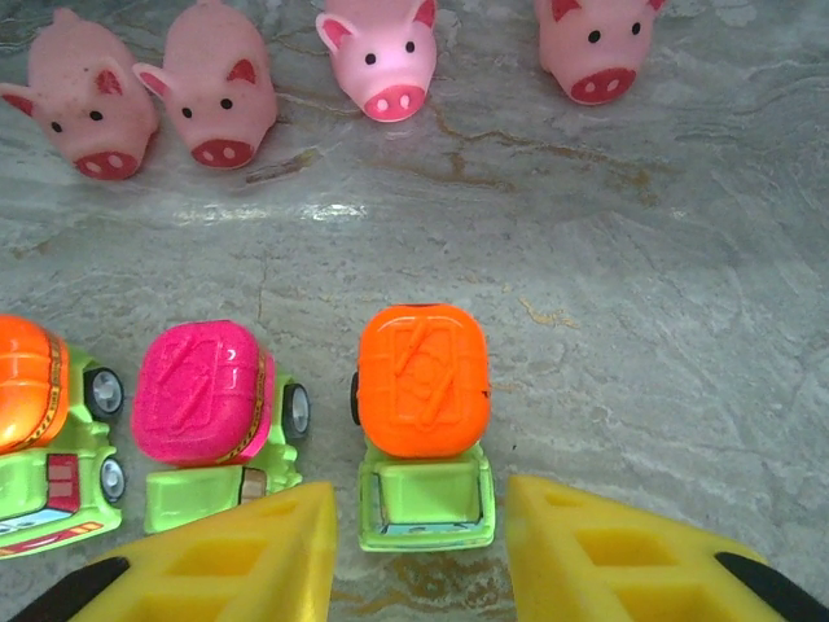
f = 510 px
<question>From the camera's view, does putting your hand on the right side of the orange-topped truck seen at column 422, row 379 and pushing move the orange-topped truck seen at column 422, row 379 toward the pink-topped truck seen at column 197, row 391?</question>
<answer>yes</answer>
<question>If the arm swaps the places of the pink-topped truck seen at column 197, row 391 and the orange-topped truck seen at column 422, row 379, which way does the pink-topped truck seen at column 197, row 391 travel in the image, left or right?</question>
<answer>right</answer>
